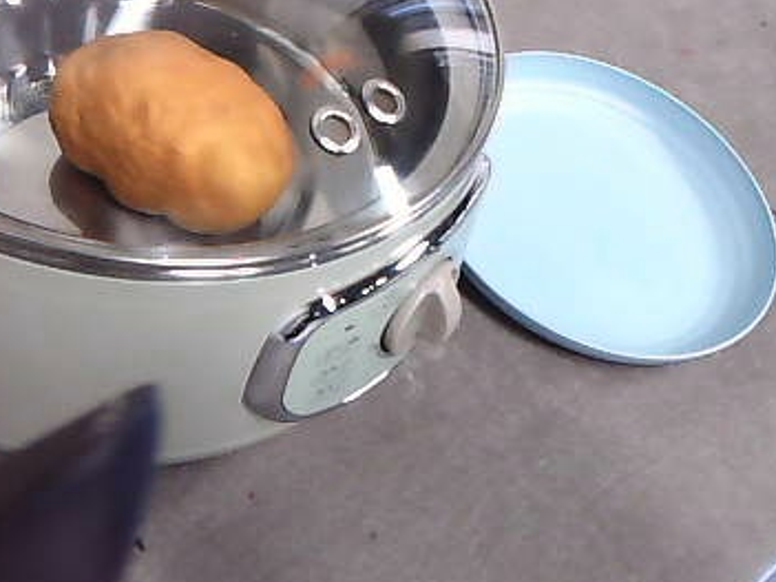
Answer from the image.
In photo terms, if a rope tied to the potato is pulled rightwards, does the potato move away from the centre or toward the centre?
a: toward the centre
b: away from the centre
a
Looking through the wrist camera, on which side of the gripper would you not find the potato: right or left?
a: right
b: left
a
